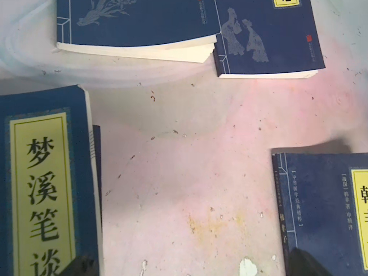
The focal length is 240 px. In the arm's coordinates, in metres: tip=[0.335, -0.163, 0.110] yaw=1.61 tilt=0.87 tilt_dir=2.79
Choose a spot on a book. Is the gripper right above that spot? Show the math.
Book: pixel (324, 208)
Where the gripper would land: (138, 230)
Error right in the image ≈ 0.174 m
Error up in the image ≈ 0.013 m
Image right, in the arm's axes = (cos(yaw), sin(yaw)) = (cos(1.61), sin(1.61)) = (-0.039, 0.999)
Image up, in the arm's axes = (-sin(yaw), cos(yaw)) = (-0.999, -0.039)
Move = error right × image right + error up × image up = 0.174 × (-0.039, 0.999) + 0.013 × (-0.999, -0.039) = (-0.020, 0.173) m
Goal = tip + move = (0.335, -0.163) + (-0.020, 0.173) = (0.315, 0.010) m
Length of the move = √((-0.020)² + 0.173²) = 0.174 m
Lined up (within 0.02 m)? 0.174 ≥ 0.02, so no
